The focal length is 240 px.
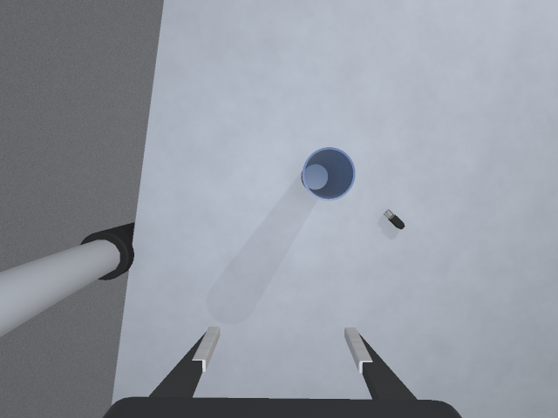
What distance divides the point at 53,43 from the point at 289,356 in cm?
176.9

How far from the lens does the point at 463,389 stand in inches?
19.52

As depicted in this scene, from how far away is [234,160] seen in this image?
0.44m

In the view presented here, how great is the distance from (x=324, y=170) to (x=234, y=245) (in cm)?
21.9

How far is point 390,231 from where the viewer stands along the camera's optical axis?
18.03 inches

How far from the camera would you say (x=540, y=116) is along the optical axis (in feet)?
1.46

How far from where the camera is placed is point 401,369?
48.7 centimetres

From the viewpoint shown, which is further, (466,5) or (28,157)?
(28,157)

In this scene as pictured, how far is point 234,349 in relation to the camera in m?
0.47

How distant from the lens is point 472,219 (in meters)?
0.46

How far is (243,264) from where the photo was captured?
457mm

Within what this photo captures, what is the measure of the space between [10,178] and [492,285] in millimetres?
2028

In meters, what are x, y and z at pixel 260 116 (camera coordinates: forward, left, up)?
(0.430, 0.034, 0.168)

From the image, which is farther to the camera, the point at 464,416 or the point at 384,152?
the point at 464,416

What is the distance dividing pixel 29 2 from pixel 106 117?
25.47 inches

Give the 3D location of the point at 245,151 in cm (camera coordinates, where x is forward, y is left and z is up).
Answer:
(43.6, 6.1, 10.6)

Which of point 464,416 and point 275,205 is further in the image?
point 464,416
